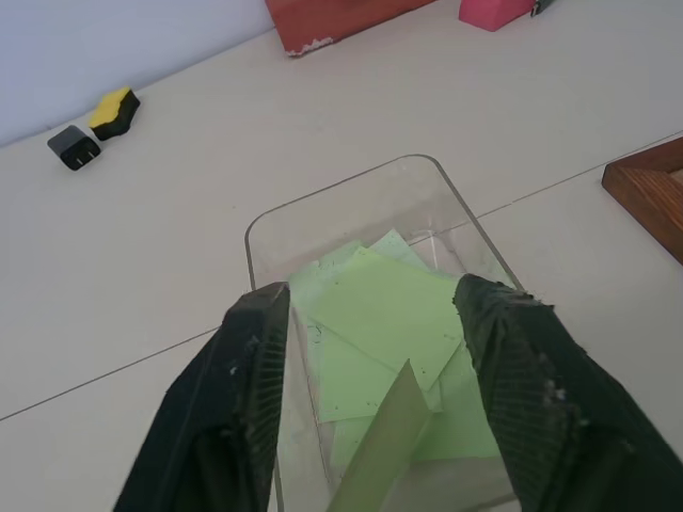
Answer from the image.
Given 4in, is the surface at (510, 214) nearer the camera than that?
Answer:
no
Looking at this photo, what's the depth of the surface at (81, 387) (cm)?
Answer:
approximately 26.3cm
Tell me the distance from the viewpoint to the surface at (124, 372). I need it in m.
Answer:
approximately 0.261m
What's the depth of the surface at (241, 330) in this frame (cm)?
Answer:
approximately 7.3cm
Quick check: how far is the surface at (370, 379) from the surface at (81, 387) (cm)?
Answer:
approximately 18.9cm
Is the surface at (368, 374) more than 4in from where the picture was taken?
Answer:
yes
